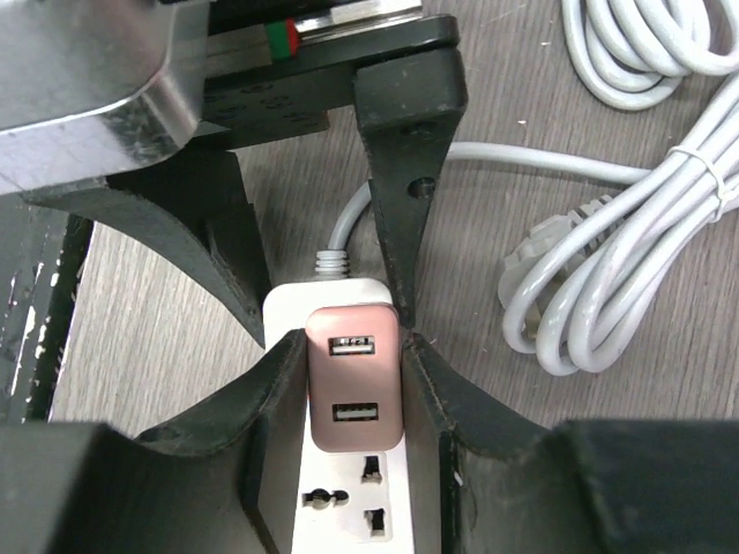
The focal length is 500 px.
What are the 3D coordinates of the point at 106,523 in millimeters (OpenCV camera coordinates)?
(-20, 19, 37)

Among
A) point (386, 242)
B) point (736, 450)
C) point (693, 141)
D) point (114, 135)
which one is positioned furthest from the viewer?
point (693, 141)

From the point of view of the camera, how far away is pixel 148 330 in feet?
0.714

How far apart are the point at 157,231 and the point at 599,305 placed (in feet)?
0.442

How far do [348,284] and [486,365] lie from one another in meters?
0.072

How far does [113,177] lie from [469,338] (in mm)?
149

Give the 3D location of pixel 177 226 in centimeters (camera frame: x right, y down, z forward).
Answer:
(-5.2, -1.4, 13.5)

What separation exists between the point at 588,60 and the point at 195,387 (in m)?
0.213

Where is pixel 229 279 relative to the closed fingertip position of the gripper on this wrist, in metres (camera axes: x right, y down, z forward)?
(-0.041, -0.019, 0.013)

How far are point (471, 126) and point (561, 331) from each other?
0.316 ft

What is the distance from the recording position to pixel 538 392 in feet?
0.681

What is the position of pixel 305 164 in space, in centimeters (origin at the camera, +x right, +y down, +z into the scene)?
(-2.8, -4.8, 21.5)

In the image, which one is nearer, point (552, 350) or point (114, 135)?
point (114, 135)

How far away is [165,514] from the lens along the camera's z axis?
0.047 metres

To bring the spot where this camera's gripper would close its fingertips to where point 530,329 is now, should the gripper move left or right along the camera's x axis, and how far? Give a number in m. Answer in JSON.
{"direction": "right", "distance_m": 0.064}

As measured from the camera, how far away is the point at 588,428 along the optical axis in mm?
33

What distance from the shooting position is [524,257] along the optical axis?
0.644 ft

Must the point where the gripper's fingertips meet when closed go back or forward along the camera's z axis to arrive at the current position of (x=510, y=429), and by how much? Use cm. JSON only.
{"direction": "back", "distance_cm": 7.3}

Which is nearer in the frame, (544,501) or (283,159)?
(544,501)

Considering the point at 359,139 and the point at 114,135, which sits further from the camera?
the point at 359,139

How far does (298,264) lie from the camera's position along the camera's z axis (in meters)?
0.215

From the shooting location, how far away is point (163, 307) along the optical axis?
0.218 metres

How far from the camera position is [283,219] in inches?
8.48

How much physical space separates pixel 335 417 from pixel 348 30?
96 millimetres

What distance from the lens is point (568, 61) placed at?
210mm

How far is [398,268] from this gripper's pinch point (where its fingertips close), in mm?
31

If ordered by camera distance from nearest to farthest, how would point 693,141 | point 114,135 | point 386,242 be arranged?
point 114,135, point 386,242, point 693,141
